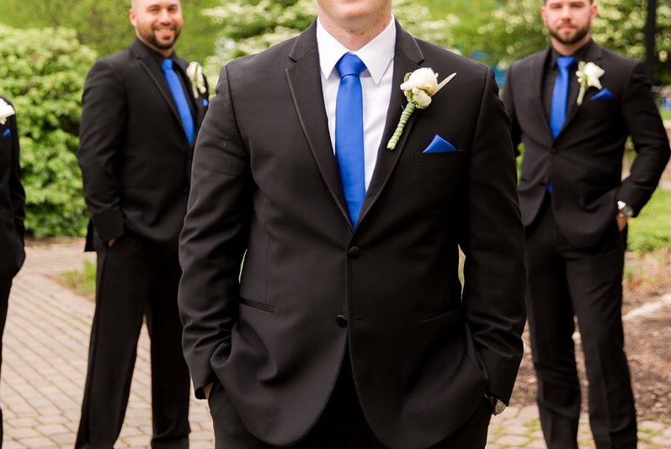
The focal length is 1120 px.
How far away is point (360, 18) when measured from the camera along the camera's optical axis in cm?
290

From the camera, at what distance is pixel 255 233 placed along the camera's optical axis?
3010 mm

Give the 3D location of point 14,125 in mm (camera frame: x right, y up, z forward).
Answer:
(-1675, 518, 5755)

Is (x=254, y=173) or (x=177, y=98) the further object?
(x=177, y=98)

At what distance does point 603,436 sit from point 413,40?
334 cm

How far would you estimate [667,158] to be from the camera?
18.9 feet

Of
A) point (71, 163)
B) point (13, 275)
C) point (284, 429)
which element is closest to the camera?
point (284, 429)

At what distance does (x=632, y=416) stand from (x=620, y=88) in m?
1.67

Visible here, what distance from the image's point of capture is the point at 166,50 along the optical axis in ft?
19.1

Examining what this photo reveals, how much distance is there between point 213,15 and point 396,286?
43.6 ft

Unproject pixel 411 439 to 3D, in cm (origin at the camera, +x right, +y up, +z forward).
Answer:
(19, -53, 283)

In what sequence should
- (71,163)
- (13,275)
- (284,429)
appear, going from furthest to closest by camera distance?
(71,163)
(13,275)
(284,429)

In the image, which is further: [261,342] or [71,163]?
[71,163]

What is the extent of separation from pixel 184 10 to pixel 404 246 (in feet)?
59.9

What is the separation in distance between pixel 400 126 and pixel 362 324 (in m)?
0.51

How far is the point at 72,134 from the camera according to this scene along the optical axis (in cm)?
1474

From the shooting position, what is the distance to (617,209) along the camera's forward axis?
18.8 ft

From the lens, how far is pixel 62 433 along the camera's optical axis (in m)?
6.63

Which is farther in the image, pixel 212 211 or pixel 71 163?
pixel 71 163

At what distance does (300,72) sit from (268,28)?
13.0 m

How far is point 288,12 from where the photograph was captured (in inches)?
604

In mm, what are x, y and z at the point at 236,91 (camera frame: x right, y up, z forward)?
(-265, 358, 2993)

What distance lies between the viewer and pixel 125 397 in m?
5.75
